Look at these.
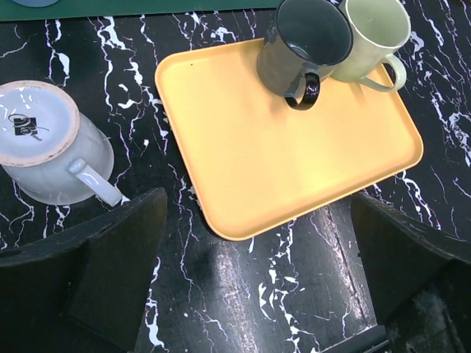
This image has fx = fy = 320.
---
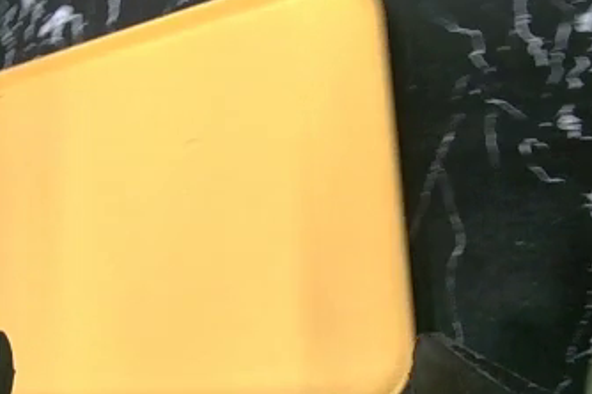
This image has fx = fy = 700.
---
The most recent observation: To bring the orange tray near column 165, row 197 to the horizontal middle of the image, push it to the right.
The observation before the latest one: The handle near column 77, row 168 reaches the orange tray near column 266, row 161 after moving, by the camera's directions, 14.7 cm to the right, 0.4 cm up and 12.0 cm forward.
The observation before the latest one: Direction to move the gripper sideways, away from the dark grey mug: left.
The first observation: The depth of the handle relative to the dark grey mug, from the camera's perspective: closer.
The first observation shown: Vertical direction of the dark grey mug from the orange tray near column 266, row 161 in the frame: up
